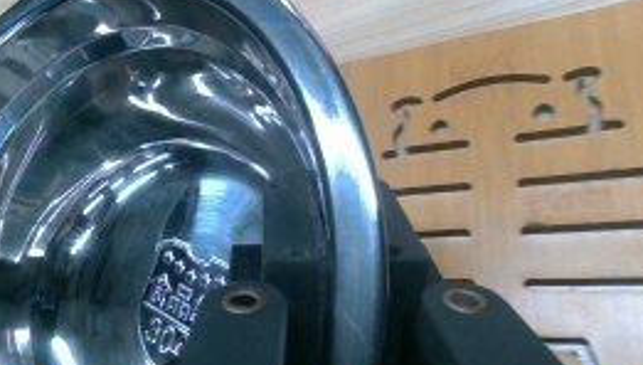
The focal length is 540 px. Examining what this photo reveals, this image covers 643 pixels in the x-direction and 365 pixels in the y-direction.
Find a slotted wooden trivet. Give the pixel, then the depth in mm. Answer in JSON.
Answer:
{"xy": [604, 173], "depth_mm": 154}

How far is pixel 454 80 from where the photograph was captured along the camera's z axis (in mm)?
188

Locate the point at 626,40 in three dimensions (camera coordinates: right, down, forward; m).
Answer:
(0.091, -0.042, 0.168)

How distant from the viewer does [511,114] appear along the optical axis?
0.173 metres

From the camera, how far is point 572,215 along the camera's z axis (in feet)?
0.500

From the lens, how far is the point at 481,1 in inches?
7.87

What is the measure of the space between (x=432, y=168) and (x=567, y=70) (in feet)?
0.166

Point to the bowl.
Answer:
(112, 223)

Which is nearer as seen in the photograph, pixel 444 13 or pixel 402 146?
pixel 402 146

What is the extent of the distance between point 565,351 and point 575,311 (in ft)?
0.034

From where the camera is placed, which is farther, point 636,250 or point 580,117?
point 580,117

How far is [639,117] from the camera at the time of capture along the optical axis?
15.7 cm

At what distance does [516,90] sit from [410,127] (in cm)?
3.5

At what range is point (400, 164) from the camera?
182 mm

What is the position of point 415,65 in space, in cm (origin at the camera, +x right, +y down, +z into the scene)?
(3.3, -4.2, 19.7)

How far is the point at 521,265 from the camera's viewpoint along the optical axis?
15.2 cm

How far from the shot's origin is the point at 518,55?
18.1 cm

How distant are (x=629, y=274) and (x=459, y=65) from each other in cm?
8.5

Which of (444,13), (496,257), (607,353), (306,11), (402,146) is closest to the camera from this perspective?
(607,353)
